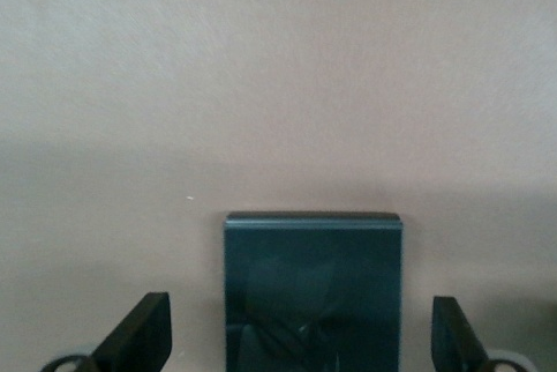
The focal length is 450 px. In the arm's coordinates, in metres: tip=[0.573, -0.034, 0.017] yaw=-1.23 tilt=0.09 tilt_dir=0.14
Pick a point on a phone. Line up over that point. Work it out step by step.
Phone: at (311, 313)
Spot straight below the gripper: (307, 286)
Error right in the picture: about 0.002 m
Error up in the picture: about -0.011 m
Picture right, in the arm's axes = (cos(yaw), sin(yaw)) = (cos(-1.23), sin(-1.23)) = (0.334, -0.942)
Picture up, in the arm's axes = (-sin(yaw), cos(yaw)) = (0.942, 0.334)
Move = error right * picture right + error up * picture up = 0.002 * (0.334, -0.942) + (-0.011) * (0.942, 0.334) = (-0.010, -0.006) m
New position = tip + move = (0.573, -0.034) + (-0.010, -0.006) = (0.563, -0.040) m
Distance to move = sqrt((-0.010)^2 + (-0.006)^2) = 0.012 m
Lined up before moving (within 0.02 m)? 0.012 < 0.02, so yes
